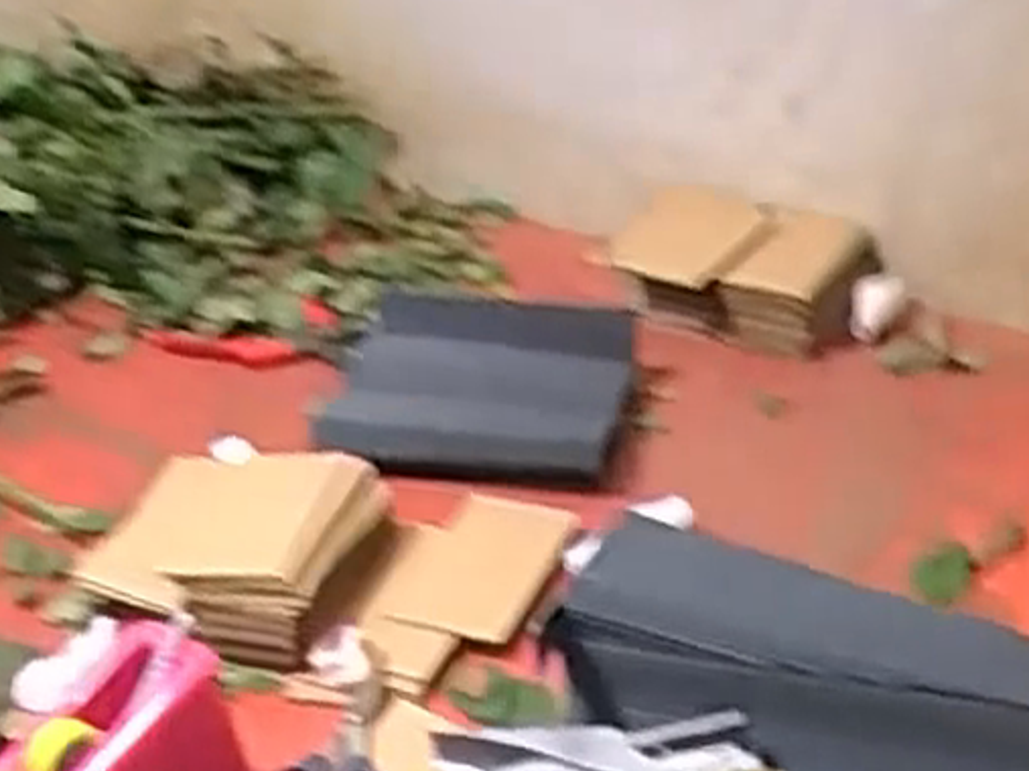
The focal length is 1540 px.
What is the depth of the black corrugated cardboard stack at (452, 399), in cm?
116.7
